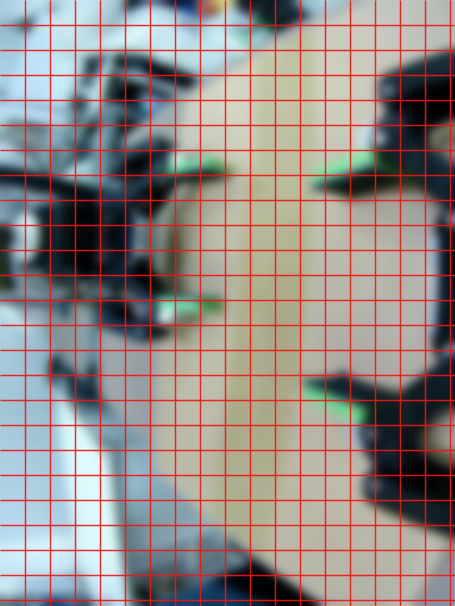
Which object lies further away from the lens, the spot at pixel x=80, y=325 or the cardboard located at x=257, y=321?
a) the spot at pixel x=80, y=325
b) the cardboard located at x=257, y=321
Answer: a) the spot at pixel x=80, y=325
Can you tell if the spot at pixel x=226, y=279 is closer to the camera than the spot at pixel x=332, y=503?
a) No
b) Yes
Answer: a) No
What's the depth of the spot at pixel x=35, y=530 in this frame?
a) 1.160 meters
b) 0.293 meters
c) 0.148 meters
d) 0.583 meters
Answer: a) 1.160 meters
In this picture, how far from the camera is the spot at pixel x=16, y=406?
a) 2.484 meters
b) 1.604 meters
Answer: a) 2.484 meters
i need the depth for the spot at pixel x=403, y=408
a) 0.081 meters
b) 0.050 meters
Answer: a) 0.081 meters
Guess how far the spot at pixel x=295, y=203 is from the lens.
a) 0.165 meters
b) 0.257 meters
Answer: a) 0.165 meters
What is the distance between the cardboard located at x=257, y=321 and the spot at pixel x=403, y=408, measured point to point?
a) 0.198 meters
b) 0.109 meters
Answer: b) 0.109 meters
